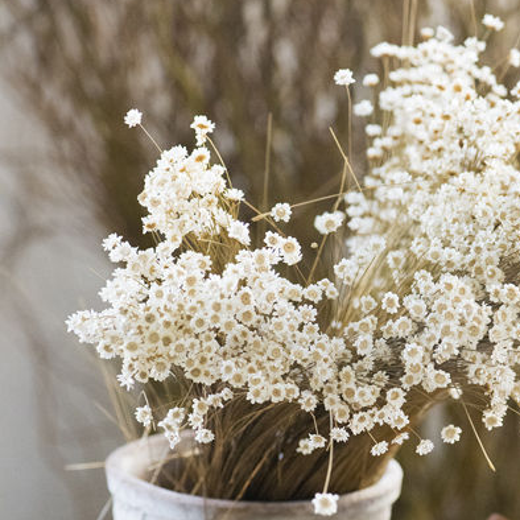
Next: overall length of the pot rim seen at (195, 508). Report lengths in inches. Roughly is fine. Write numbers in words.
six inches

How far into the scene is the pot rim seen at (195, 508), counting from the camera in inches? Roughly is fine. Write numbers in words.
thirty-four inches

